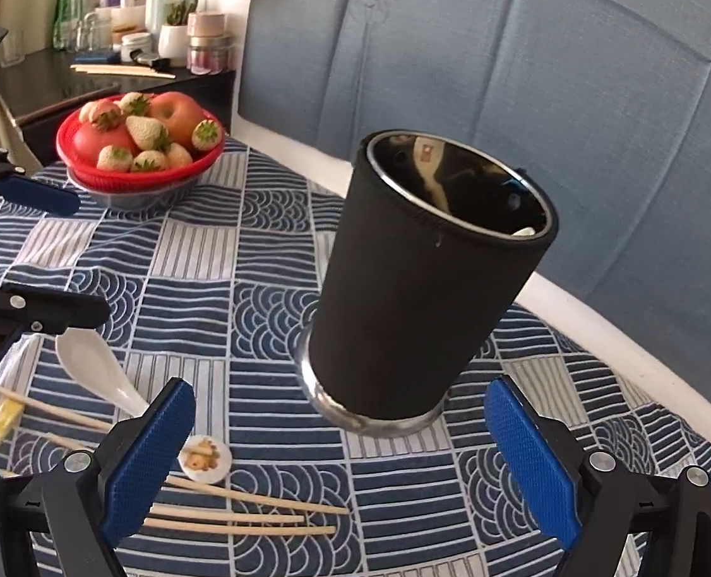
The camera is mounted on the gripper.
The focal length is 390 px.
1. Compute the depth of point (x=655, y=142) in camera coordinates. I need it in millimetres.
~265 mm.
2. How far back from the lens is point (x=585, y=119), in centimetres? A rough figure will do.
~30 cm.
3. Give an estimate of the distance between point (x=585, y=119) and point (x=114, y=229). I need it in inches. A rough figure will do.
~18 in.
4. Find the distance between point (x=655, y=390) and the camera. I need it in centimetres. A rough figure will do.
~33 cm.
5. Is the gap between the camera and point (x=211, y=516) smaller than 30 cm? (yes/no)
Yes.
